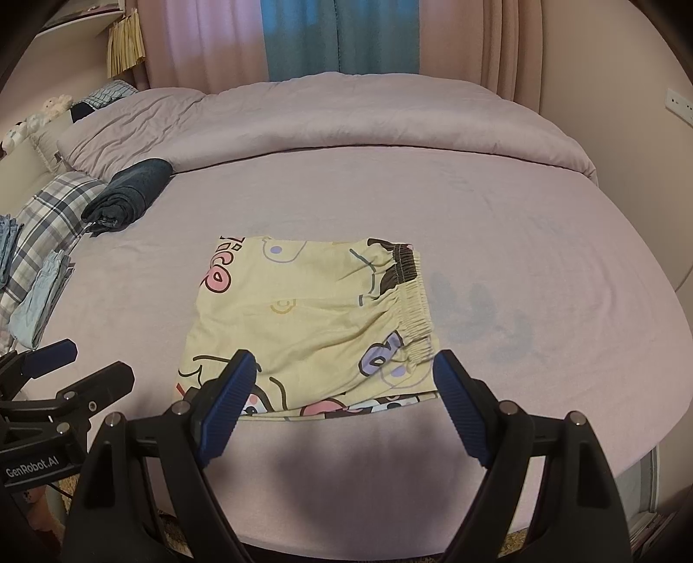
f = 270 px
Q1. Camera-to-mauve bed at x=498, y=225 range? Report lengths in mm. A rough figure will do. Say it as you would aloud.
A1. three hundred forty-one millimetres

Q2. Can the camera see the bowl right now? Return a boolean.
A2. false

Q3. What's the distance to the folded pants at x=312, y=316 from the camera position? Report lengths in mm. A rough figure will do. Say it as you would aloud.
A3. two hundred forty-five millimetres

